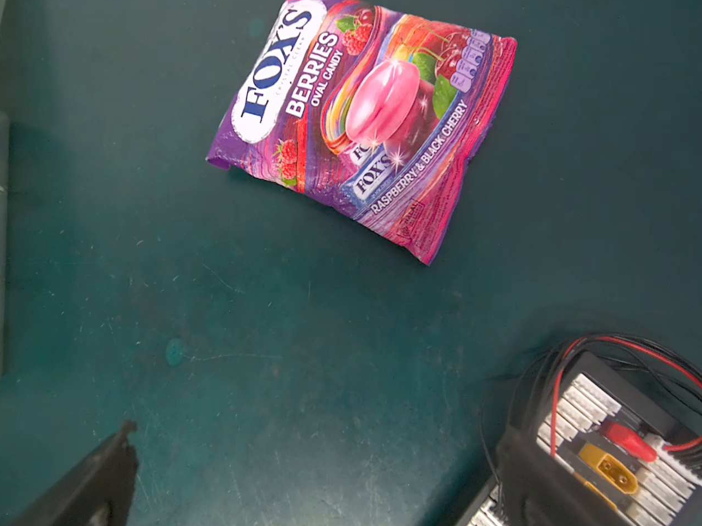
distance camera the purple candy bag @ [360, 116]
Report lengths in millimetres. Format: JSON
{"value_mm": 207}
Measure the straight-line distance from the purple candy bag @ [360, 116] to the connector board @ [619, 467]. Report lengths in millimetres. Format: JSON
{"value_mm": 196}
How far into the scene is the connector board @ [619, 467], counting from the camera in millimetres? Format: JSON
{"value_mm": 178}
How far is the surface at [68, 144] from where the picture was taken in millimetres? Format: JSON
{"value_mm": 257}
In this picture, how far from the camera is the surface at [532, 189] in millimetres? Format: JSON
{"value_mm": 224}
what's the real distance the surface at [532, 189] to the surface at [488, 467]
Report lengths in millimetres. Format: JSON
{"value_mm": 142}
Could you estimate how far the surface at [585, 409] is from the camera in millimetres? Format: JSON
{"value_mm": 186}
Calculate the distance from the surface at [68, 144] to the surface at [585, 409]. Report lengths in millimetres. Format: JSON
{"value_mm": 357}
